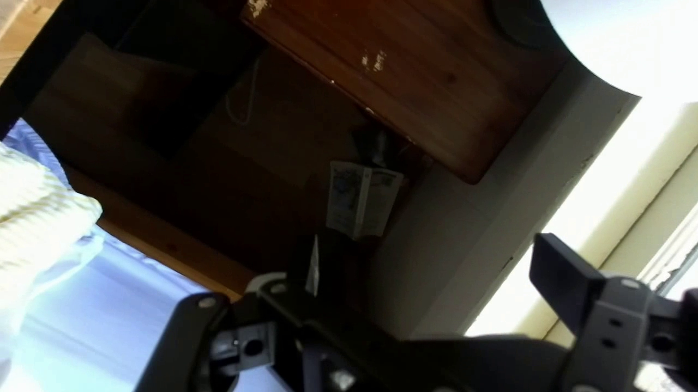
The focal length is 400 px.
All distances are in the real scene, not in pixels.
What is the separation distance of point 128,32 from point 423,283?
0.577m

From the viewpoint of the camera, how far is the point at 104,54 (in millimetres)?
986

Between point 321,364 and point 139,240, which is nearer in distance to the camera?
point 321,364

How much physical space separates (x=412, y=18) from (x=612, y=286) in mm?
500

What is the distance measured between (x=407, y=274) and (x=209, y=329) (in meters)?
0.753

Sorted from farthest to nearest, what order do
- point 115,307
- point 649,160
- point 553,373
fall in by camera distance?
point 115,307 > point 649,160 > point 553,373

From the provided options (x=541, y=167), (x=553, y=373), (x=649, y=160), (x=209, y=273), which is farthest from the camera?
(x=209, y=273)

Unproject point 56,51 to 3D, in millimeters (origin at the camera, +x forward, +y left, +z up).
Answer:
(365, 269, 134)

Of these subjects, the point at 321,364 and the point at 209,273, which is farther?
the point at 209,273

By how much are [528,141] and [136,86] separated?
36.08 inches

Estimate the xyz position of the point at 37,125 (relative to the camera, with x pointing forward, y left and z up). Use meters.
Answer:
(1.007, 0.790, 0.185)

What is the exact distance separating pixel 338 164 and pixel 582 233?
2.376ft

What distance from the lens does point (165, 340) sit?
9.4cm

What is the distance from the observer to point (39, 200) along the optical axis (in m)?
0.405

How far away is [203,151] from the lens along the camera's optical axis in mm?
1048

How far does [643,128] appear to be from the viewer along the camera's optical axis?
1.368ft

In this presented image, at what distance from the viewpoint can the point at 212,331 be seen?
3.86 inches

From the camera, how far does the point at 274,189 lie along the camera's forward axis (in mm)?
1093

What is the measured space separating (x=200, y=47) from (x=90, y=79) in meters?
0.580

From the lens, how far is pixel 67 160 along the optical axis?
1030 mm

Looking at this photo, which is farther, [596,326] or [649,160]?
[649,160]

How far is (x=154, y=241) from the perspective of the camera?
2.004ft

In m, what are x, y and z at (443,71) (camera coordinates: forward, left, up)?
(0.555, -0.127, 0.177)
